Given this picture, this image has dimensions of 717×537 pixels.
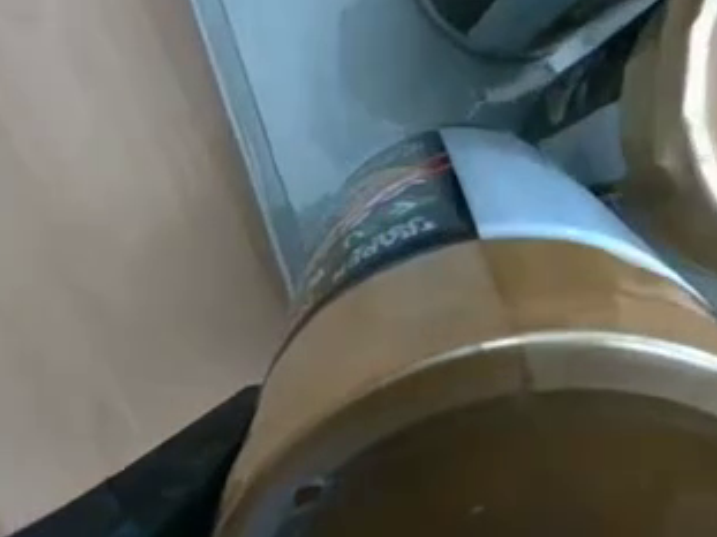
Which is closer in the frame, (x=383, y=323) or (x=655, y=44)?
(x=383, y=323)

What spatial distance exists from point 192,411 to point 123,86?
91mm

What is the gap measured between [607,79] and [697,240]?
3.9cm

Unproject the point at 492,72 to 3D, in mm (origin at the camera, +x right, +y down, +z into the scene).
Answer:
(38, -55, 212)

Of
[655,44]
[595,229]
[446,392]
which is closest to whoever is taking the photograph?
[446,392]

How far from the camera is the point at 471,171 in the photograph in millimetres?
109

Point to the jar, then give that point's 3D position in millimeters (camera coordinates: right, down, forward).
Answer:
[536,455], at (15, 15, 61)

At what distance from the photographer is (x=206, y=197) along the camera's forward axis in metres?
0.212

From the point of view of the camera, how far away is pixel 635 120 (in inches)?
4.55

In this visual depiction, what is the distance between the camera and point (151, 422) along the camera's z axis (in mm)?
214

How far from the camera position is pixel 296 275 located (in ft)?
0.704

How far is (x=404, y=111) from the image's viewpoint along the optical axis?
21.2 cm

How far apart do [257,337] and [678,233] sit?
0.129 meters

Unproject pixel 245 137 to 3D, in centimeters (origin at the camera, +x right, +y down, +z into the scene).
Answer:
(-3.0, -3.6, 21.0)

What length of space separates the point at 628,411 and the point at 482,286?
0.017 meters

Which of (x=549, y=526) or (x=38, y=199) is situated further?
(x=38, y=199)

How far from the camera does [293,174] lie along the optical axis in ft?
0.692

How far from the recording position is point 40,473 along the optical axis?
21.3 cm
